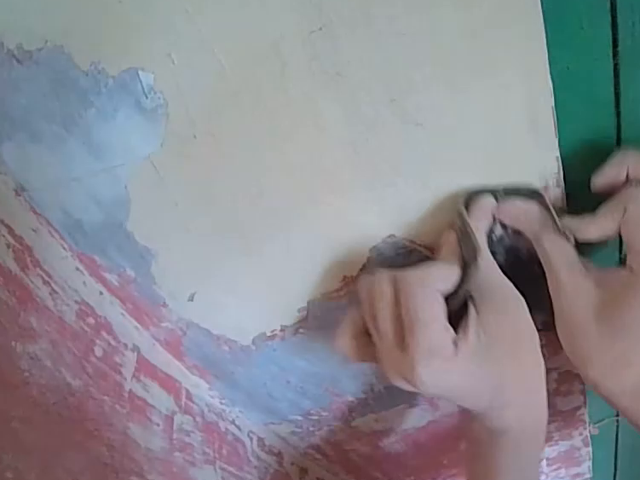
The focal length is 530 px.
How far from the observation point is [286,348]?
0.365 meters

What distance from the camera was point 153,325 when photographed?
13.50 inches

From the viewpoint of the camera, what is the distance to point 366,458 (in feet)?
1.652

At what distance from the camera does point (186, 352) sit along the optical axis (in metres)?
0.365

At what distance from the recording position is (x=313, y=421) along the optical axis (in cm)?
43.6

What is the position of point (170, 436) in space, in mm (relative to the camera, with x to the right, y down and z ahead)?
(-109, 121, 329)

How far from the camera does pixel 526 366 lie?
276 mm

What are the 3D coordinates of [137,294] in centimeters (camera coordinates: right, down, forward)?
(-12.0, 2.8, 32.3)

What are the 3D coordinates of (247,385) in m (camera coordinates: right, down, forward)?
(-0.060, 0.106, 0.394)

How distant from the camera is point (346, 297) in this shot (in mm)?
329

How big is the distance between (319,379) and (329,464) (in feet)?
0.500

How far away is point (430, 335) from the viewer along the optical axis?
25.2 centimetres

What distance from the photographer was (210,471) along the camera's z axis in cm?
34.9
